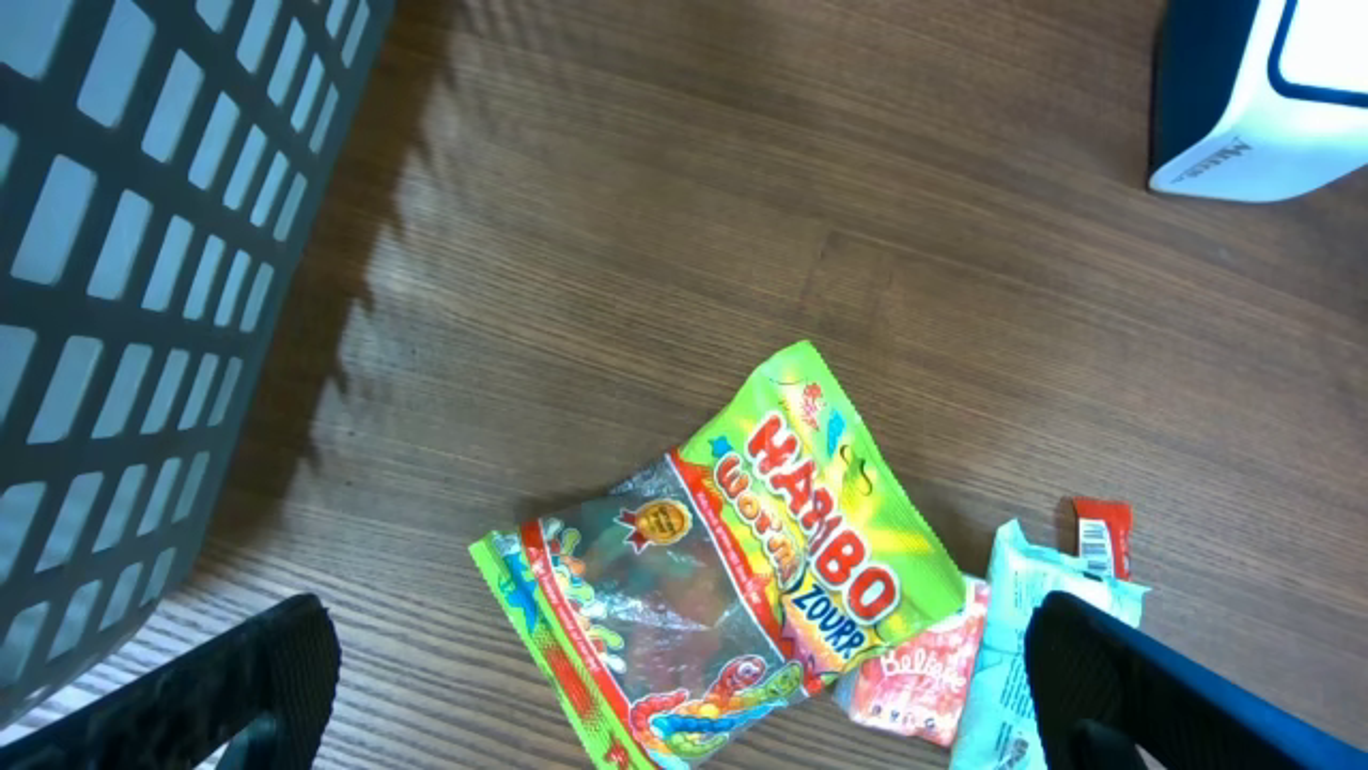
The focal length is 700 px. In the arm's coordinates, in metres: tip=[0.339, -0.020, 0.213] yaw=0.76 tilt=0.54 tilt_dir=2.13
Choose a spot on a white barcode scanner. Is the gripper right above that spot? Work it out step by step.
White barcode scanner: pixel (1262, 60)
Going straight down, the gripper lands at: (624, 500)
Offset right in the picture ≈ 0.272 m
Offset up in the picture ≈ 0.193 m
Picture right, in the arm's axes = (cos(yaw), sin(yaw)) = (cos(0.76), sin(0.76)) = (0.725, 0.689)
Picture up, in the arm's axes = (-sin(yaw), cos(yaw)) = (-0.689, 0.725)
Move = offset right × picture right + offset up × picture up = 0.272 × (0.725, 0.689) + 0.193 × (-0.689, 0.725) = (0.064, 0.327) m
New position = tip + move = (0.339, -0.020) + (0.064, 0.327) = (0.403, 0.307) m
Distance to move = √(0.064² + 0.327²) = 0.333 m
Lined up (within 0.02 m)? 0.333 ≥ 0.02, so no
